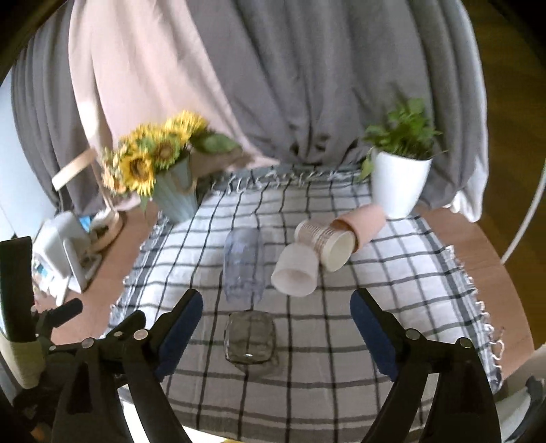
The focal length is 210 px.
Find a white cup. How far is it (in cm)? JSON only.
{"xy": [296, 269], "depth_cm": 28.6}
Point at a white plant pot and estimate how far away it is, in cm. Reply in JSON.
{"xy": [397, 185], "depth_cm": 36.8}
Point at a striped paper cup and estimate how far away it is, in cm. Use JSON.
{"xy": [327, 244], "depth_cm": 32.0}
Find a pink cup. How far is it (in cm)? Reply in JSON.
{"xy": [361, 224], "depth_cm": 33.6}
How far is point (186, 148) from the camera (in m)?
0.45
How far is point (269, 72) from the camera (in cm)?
38.2
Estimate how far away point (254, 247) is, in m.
0.33
